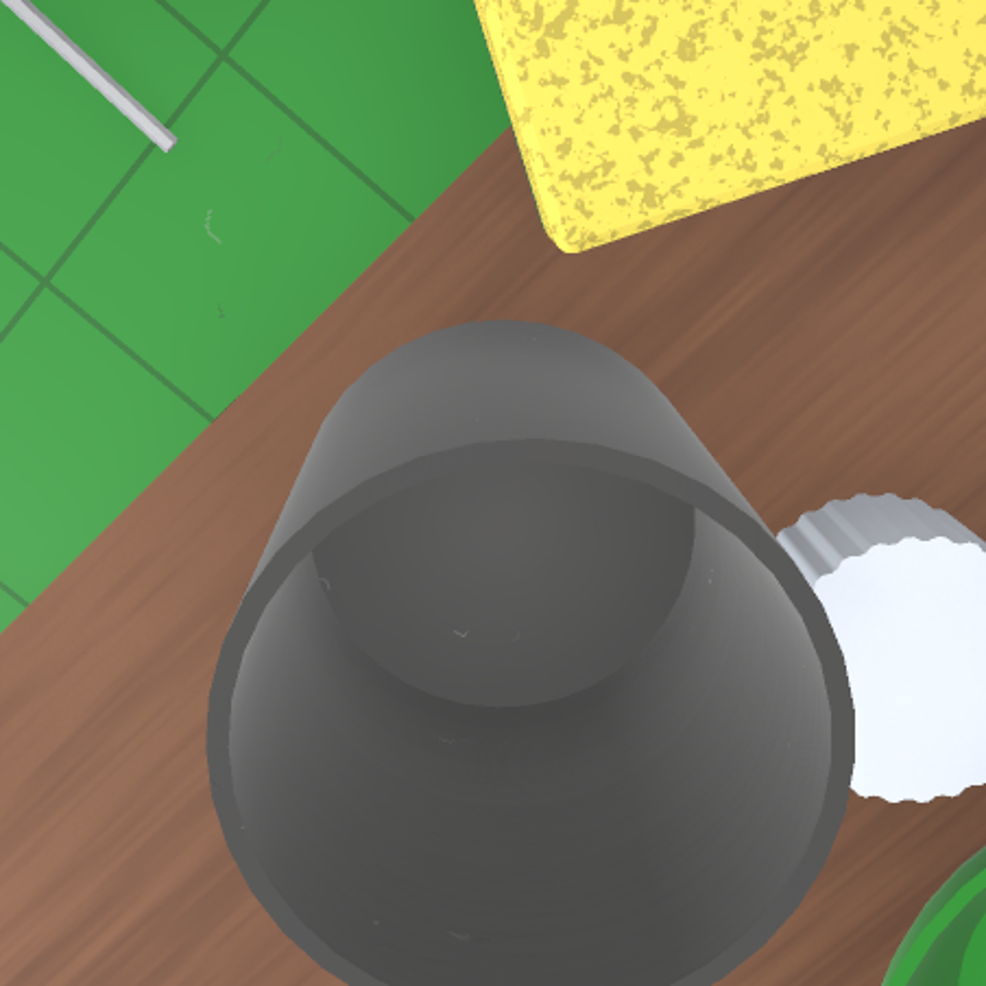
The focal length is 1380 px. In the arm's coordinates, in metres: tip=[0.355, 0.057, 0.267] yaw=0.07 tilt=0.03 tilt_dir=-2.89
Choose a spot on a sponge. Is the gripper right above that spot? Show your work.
Sponge: pixel (760, 57)
Where the gripper would land: (444, 458)
Error right in the picture ≈ 0.051 m
Error up in the picture ≈ 0.075 m
Picture right, in the arm's axes = (cos(yaw), sin(yaw)) = (cos(0.07), sin(0.07)) = (0.998, 0.070)
Picture up, in the arm's axes = (-sin(yaw), cos(yaw)) = (-0.070, 0.998)
Move = error right × picture right + error up × picture up = 0.051 × (0.998, 0.070) + 0.075 × (-0.070, 0.998) = (0.046, 0.078) m
Goal = tip + move = (0.355, 0.057) + (0.046, 0.078) = (0.401, 0.135) m
Length of the move = √(0.046² + 0.078²) = 0.091 m
Lined up (within 0.02 m)? 0.091 ≥ 0.02, so no
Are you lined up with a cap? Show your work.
Cap: pixel (928, 642)
Where the gripper would land: (444, 458)
Error right in the picture ≈ 0.089 m
Error up in the picture ≈ -0.029 m
Picture right, in the arm's axes = (cos(yaw), sin(yaw)) = (cos(0.07), sin(0.07)) = (0.998, 0.070)
Picture up, in the arm's axes = (-sin(yaw), cos(yaw)) = (-0.070, 0.998)
Move = error right × picture right + error up × picture up = 0.089 × (0.998, 0.070) + (-0.029) × (-0.070, 0.998) = (0.091, -0.023) m
Goal = tip + move = (0.355, 0.057) + (0.091, -0.023) = (0.446, 0.034) m
Length of the move = √(0.091² + (-0.023)²) = 0.094 m
Lined up (within 0.02 m)? 0.094 ≥ 0.02, so no
